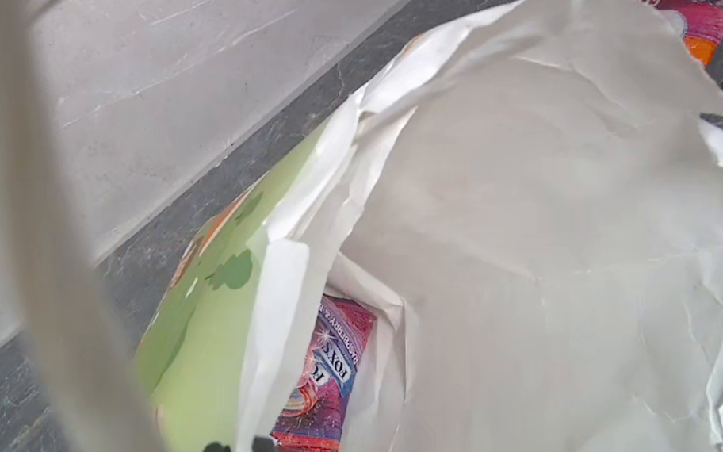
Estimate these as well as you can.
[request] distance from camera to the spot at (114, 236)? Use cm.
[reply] 52.6
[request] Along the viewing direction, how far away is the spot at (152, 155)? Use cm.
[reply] 52.4
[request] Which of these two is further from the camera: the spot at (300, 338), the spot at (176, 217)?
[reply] spot at (176, 217)
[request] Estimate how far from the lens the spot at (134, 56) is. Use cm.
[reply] 46.7
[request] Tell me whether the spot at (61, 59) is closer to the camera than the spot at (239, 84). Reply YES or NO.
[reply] YES
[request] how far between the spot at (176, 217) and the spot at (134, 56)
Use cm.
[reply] 15.4
